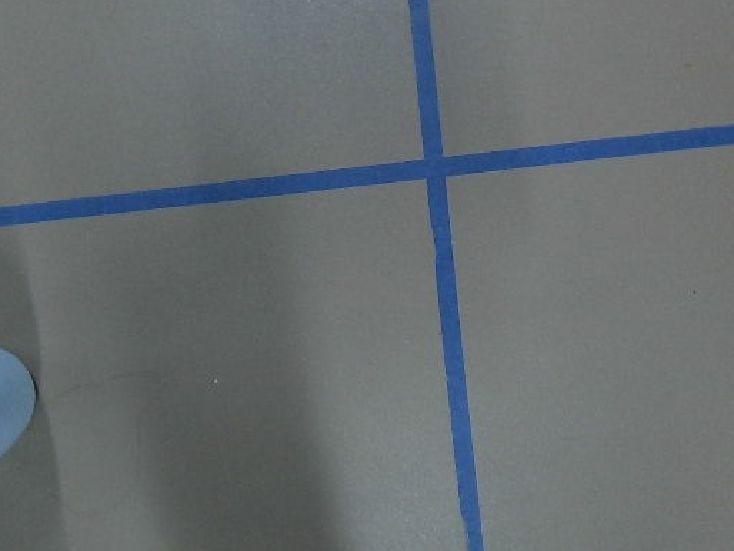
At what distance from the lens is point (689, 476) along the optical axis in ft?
1.138

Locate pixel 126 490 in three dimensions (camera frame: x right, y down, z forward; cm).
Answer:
(-12.8, 11.5, 34.9)

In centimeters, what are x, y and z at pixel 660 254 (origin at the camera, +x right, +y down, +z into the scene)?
(15.2, -1.1, 34.3)

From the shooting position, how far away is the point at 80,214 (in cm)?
34.4

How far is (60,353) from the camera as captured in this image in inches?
13.66

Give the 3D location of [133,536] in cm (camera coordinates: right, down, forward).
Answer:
(-12.5, 13.9, 34.9)

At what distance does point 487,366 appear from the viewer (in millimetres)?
346

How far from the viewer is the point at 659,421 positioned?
346 mm

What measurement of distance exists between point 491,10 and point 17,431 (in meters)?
0.323

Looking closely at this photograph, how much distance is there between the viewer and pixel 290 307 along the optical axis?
13.59 inches

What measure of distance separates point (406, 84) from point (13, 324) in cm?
24.3

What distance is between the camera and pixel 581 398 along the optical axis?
34.6cm

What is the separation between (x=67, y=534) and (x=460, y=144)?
294 millimetres

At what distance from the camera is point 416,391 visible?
0.346 m

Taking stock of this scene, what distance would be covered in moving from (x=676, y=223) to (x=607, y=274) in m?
0.044

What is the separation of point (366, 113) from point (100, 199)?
0.146m

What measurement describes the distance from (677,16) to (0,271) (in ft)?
1.235

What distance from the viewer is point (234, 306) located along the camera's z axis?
345 mm
